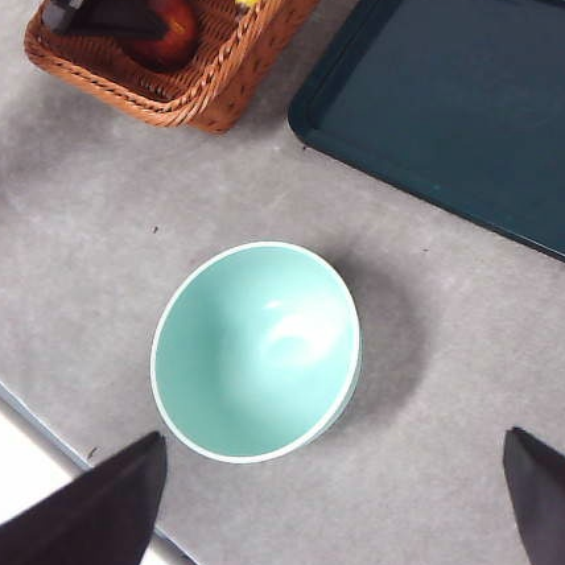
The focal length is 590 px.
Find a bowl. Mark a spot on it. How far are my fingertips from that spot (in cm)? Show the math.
Where the fingertips would meet: at (340, 449), depth ≈ 12.3 cm
Bowl: at (256, 351), depth ≈ 36.4 cm
Ahead = object depth - fingertip depth = 36.4 - 12.3 = 24.1 cm
Right of the fingertips ≈ -4.9 cm
Down from the fingertips ≈ -0.2 cm
Distance = √(ahead² + right² + down²) = √(24.1² + (-4.9)² + (-0.2)²) = 24.6 cm
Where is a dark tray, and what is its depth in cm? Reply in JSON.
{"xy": [536, 123], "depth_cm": 36.0}
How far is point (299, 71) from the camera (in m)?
0.433
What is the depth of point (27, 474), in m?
0.397
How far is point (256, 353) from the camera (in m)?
0.363
